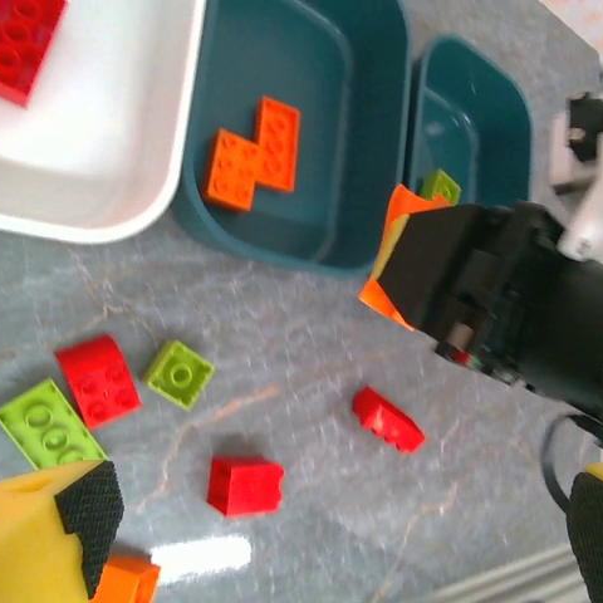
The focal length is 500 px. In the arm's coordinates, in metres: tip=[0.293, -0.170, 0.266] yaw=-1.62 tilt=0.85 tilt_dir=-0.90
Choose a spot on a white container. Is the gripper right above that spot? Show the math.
White container: pixel (81, 166)
Going straight down, the gripper lands at: (74, 390)
Gap right in the picture: about 0.003 m
Gap up in the picture: about 0.133 m
Picture right, in the arm's axes = (cos(yaw), sin(yaw)) = (cos(-1.62), sin(-1.62)) = (-0.049, -0.999)
Picture up, in the arm's axes = (-sin(yaw), cos(yaw)) = (0.999, -0.049)
Move = gap right * picture right + gap up * picture up = 0.003 * (-0.049, -0.999) + 0.133 * (0.999, -0.049) = (0.133, -0.010) m
Target = tip + move = (0.293, -0.170) + (0.133, -0.010) = (0.426, -0.180) m
Length of the move = sqrt(0.133^2 + (-0.010)^2) = 0.133 m
Lined up (within 0.02 m)? 0.133 >= 0.02, so no
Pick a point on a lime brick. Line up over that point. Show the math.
Lime brick: pixel (177, 373)
Going straight down, the gripper lands at: (74, 390)
Gap right in the picture: about 0.060 m
Gap up in the picture: about 0.006 m
Picture right, in the arm's axes = (cos(yaw), sin(yaw)) = (cos(-1.62), sin(-1.62)) = (-0.049, -0.999)
Picture up, in the arm's axes = (-sin(yaw), cos(yaw)) = (0.999, -0.049)
Move = gap right * picture right + gap up * picture up = 0.060 * (-0.049, -0.999) + 0.006 * (0.999, -0.049) = (0.003, -0.060) m
Target = tip + move = (0.293, -0.170) + (0.003, -0.060) = (0.296, -0.230) m
Length of the move = sqrt(0.003^2 + (-0.060)^2) = 0.060 m
Lined up already (within 0.02 m)? 0.060 >= 0.02, so no
